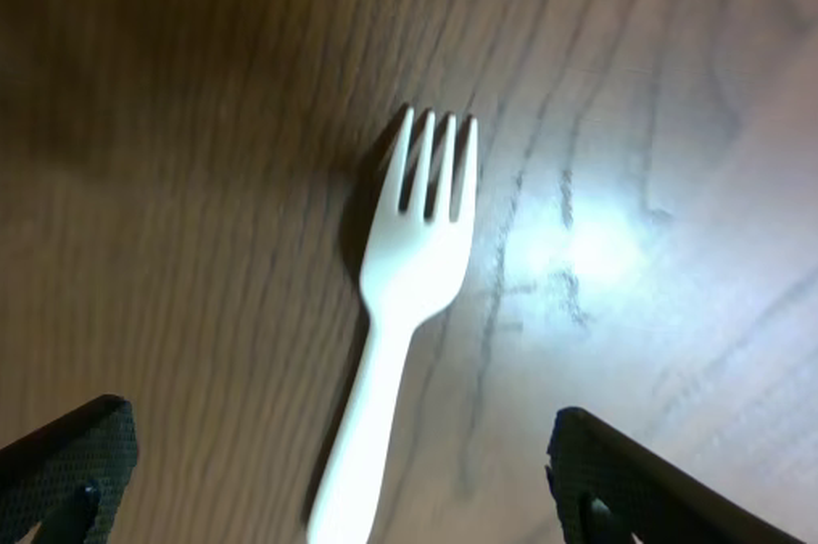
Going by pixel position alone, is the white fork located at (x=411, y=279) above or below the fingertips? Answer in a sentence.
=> The white fork located at (x=411, y=279) appears above the fingertips in the image.
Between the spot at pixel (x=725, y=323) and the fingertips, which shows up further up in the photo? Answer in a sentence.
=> In the photo, the spot at pixel (x=725, y=323) appears further up.
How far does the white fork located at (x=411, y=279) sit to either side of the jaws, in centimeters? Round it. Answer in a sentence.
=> Relative to the jaws, the side-to-side position of the white fork located at (x=411, y=279) is 2 centimeters right.
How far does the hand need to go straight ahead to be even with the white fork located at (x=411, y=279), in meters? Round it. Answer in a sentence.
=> For the fingertips to be even with the white fork located at (x=411, y=279), the arm must advance 0.04 meters.
